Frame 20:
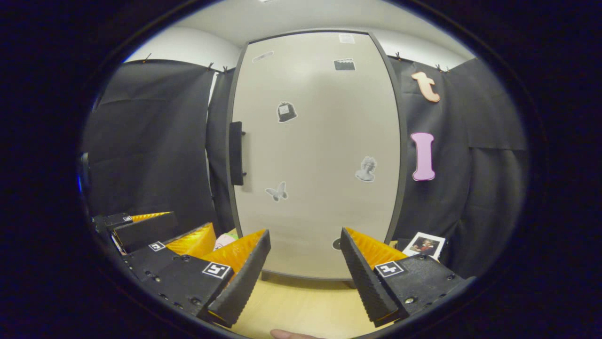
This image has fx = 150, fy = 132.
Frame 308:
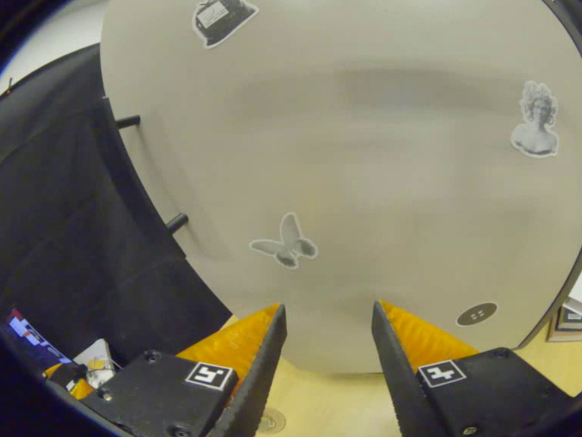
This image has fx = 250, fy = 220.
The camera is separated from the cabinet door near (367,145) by 9 cm.
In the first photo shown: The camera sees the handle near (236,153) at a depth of 27 cm.
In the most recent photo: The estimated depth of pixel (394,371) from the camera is 8 cm.
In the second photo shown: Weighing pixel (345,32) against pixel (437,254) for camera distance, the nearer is pixel (345,32).
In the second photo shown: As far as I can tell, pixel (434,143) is 8 cm from the camera.
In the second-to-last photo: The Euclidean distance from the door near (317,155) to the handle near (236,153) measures 16 cm.
